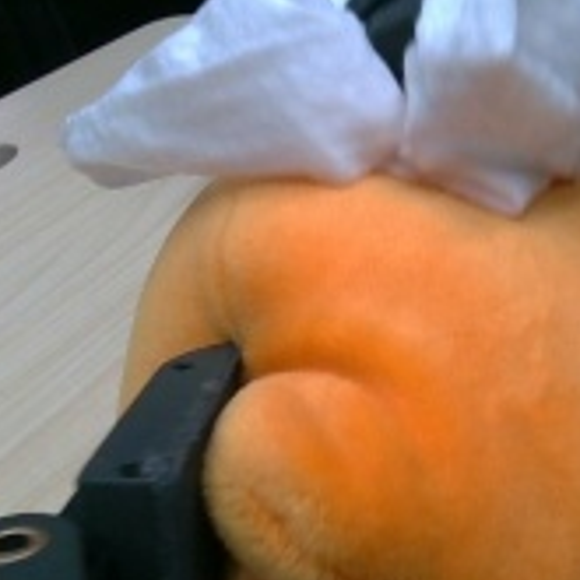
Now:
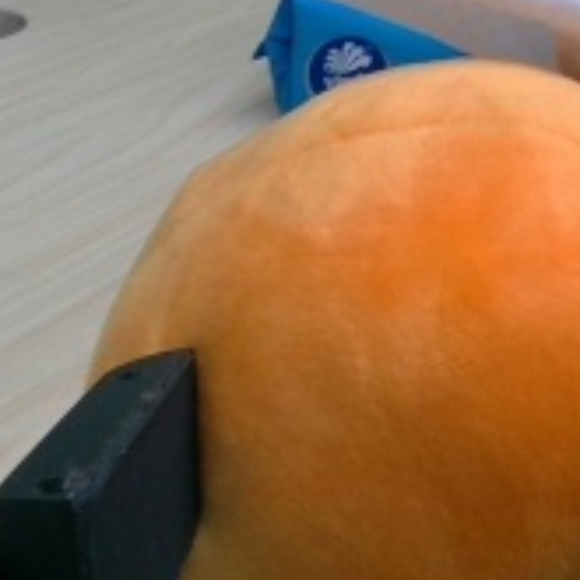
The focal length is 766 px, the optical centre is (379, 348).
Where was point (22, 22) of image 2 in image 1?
[14, 152]
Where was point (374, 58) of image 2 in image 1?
hidden
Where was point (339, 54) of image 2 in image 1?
hidden
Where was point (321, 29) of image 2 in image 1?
hidden
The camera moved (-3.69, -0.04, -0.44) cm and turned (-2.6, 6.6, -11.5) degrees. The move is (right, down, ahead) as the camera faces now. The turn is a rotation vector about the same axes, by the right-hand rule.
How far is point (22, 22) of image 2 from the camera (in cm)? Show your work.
In image 1: (14, 152)
Lens distortion: small
Without the rotation = (14, 152) rotated by (2.6, -6.6, 11.5) degrees = (-52, 17)
Parallax in x = -52 − 22 = -74 px
Pixels from centre = -52 − 379 = -431 px
Depth = (focal length × move right − pixels from centre × move ahead) / parallax = (766 × (-3.69) − (-431) × (-0.44)) / (-74) = (-2826.54 − 189.64) / (-74) = -3016.18 / (-74) = 40.8 cm
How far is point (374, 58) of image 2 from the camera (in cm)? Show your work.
In image 1: hidden, so can't triangulate
Estimated depth ≈ 30.3 cm
